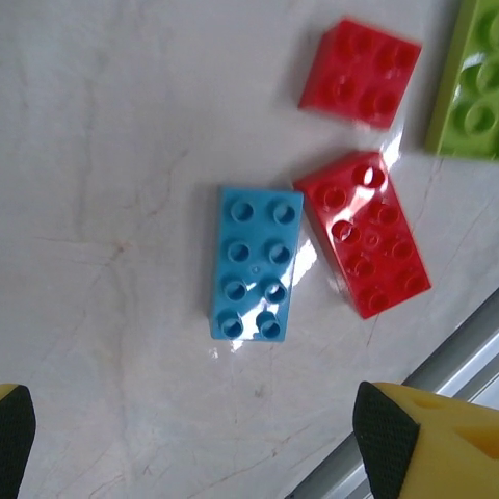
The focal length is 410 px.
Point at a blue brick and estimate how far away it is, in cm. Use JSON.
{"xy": [255, 264], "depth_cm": 16.5}
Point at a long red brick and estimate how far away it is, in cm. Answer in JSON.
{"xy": [363, 234], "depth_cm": 16.2}
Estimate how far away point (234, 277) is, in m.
0.166
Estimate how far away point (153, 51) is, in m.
0.160
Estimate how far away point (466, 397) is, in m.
0.199
